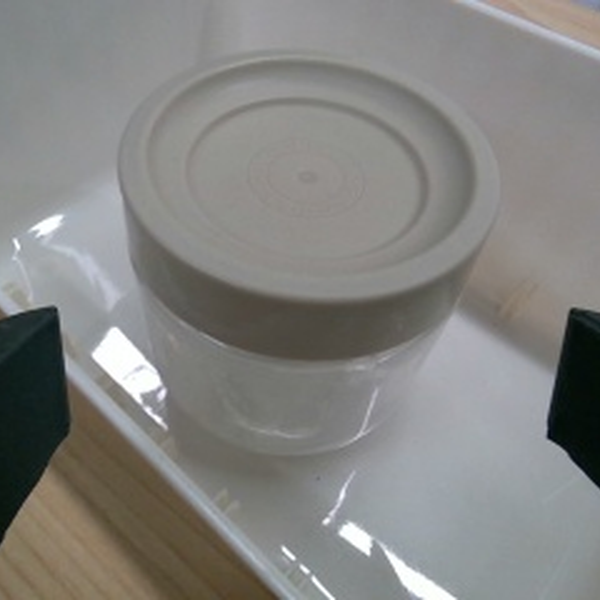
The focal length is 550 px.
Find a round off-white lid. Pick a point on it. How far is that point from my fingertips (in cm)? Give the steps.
Where the fingertips would meet: at (302, 331), depth: about 11.2 cm
Round off-white lid: at (308, 178), depth: about 11.7 cm
Ahead = object depth - fingertip depth = 11.7 - 11.2 = 0.5 cm
Right of the fingertips: about 0.2 cm
Down from the fingertips: about -3.3 cm
Straight-line distance = sqrt(ahead^2 + right^2 + down^2) = sqrt(0.5^2 + 0.2^2 + (-3.3)^2) = 3.3 cm
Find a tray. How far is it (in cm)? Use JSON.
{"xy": [448, 511], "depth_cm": 15.6}
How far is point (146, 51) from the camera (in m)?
0.208
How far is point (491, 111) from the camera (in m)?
0.165
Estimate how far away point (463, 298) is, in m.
0.197
